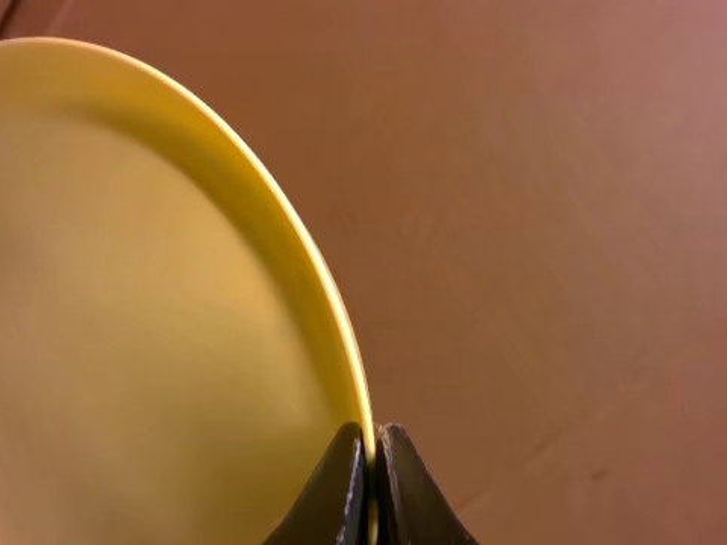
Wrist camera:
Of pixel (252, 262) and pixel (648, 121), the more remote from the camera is pixel (648, 121).
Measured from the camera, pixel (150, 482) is 13 centimeters away.
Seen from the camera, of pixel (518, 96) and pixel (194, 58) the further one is pixel (194, 58).
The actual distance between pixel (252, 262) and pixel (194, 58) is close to 44 centimeters.
